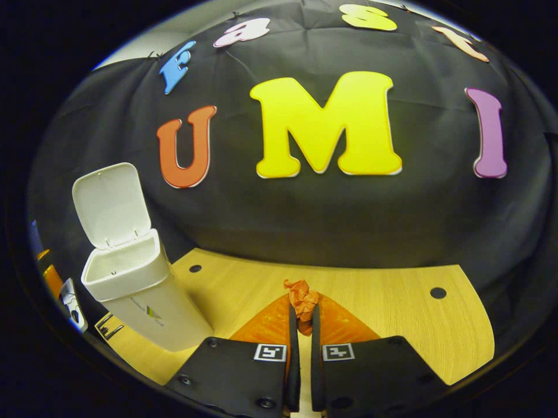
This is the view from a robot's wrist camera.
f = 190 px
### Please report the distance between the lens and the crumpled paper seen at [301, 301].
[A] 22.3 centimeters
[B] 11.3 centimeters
B

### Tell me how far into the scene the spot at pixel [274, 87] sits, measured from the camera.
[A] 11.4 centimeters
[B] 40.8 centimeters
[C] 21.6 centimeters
B

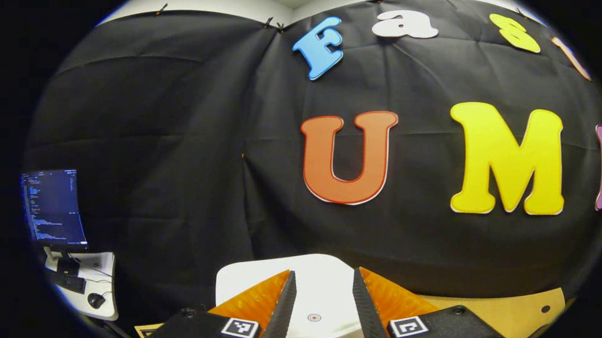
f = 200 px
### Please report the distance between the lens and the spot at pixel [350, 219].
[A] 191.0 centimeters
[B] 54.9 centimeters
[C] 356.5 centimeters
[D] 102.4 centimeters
B

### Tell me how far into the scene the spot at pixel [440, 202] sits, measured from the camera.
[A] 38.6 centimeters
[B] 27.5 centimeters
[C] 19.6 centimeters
A

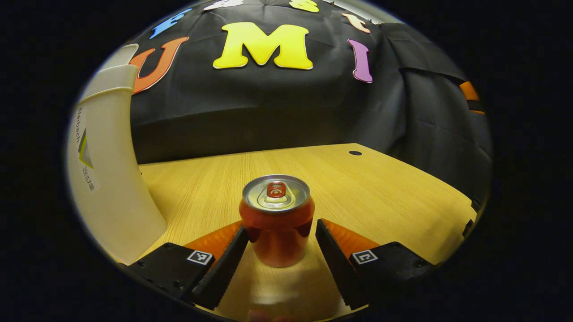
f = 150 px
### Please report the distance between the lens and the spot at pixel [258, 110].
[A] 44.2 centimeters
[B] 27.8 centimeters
A

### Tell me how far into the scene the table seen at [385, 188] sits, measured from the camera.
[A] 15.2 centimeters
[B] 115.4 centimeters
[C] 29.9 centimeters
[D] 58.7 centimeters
C

